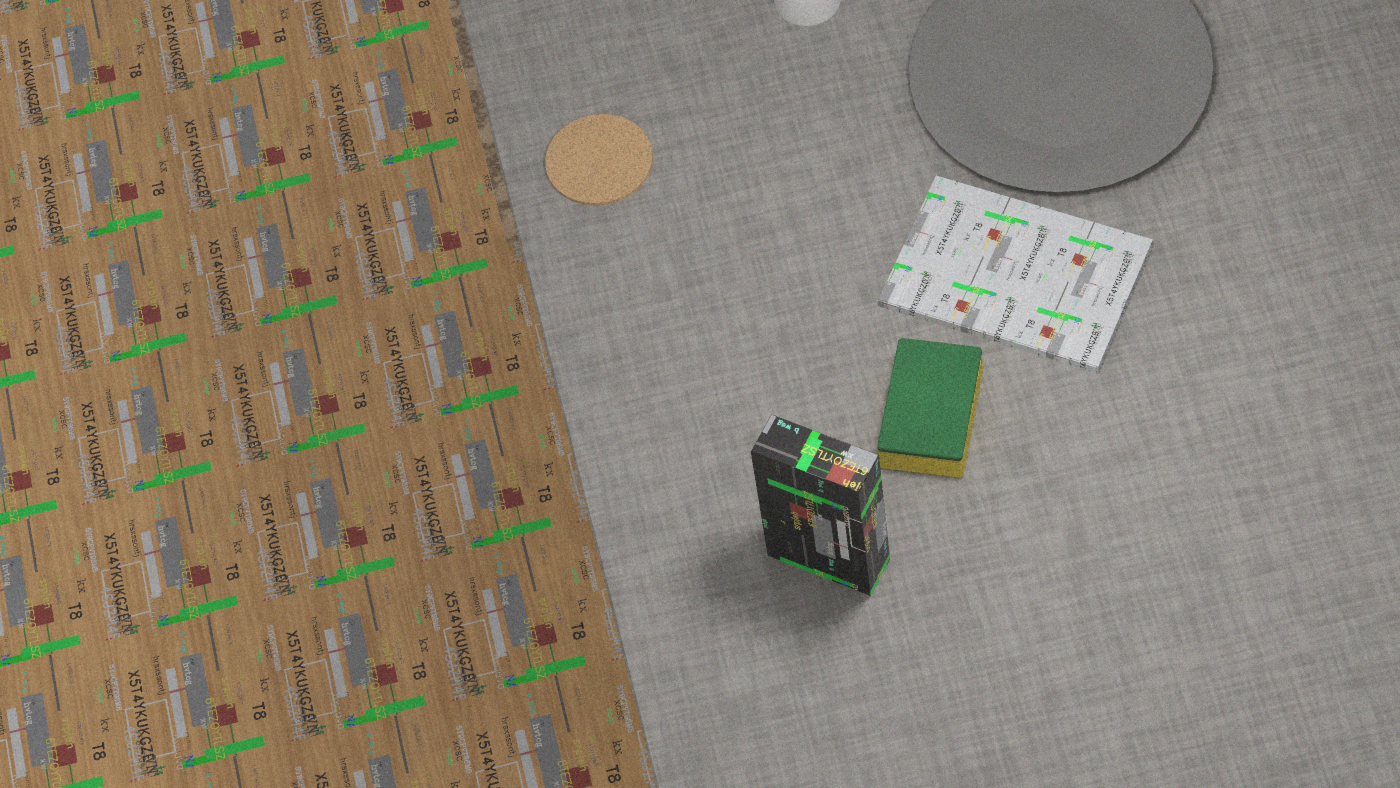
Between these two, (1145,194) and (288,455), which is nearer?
(1145,194)

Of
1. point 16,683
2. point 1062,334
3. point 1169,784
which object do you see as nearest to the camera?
point 1169,784

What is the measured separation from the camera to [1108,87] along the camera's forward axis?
11.240ft

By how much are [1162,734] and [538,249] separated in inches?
27.90

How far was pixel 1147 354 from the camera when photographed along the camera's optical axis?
129.39 inches

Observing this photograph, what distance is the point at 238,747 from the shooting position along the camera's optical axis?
4.025 metres

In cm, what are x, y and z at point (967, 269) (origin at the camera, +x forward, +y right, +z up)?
(333.5, 22.8, 10.6)

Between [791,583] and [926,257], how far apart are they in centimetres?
32.8

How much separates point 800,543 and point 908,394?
17.0 cm

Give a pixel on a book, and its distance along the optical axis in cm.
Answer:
(1016, 273), 332.8 cm

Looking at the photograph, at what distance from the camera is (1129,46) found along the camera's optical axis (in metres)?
3.447

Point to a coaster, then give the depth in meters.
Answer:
[599, 159], 3.437 meters

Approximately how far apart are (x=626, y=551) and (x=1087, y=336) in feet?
1.411

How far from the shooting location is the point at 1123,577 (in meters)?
3.180

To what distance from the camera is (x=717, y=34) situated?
137.81 inches

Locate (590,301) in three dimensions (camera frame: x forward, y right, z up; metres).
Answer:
(3.366, -0.094, 0.080)

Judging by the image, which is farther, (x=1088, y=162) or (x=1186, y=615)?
(x=1088, y=162)

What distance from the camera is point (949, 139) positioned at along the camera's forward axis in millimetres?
3399

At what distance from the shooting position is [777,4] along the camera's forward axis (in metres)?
3.495
